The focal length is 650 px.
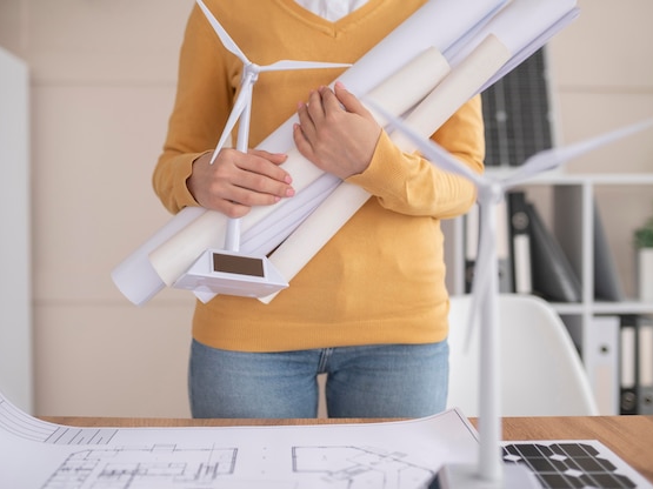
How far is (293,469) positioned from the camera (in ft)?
2.02

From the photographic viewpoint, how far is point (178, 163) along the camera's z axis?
913mm

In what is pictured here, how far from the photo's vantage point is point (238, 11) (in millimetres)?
1007

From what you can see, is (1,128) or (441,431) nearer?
(441,431)

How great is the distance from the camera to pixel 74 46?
7.28 feet

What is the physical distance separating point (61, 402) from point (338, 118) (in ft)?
6.18

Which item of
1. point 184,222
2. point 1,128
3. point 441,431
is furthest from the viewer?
point 1,128

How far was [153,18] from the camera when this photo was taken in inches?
88.2

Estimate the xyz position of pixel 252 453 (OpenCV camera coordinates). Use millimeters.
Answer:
(-75, 211, 657)

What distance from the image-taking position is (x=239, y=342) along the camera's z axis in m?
0.94

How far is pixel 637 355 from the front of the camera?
2035mm

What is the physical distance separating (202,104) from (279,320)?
0.37 metres

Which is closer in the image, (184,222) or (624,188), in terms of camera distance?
(184,222)

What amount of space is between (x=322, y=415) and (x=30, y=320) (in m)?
1.04

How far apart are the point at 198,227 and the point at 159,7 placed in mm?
1670

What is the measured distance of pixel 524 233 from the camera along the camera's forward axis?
2.05 meters

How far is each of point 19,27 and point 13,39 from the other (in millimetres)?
45

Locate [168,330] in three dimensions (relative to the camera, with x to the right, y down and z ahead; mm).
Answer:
(-551, 302, 2269)

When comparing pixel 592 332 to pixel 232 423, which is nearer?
pixel 232 423

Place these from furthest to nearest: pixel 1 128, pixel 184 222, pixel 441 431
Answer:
pixel 1 128 > pixel 184 222 > pixel 441 431

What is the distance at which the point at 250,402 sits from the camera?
0.92 metres

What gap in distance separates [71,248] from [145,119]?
520mm

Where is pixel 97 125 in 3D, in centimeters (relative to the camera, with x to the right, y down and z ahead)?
(-80, -41, 225)
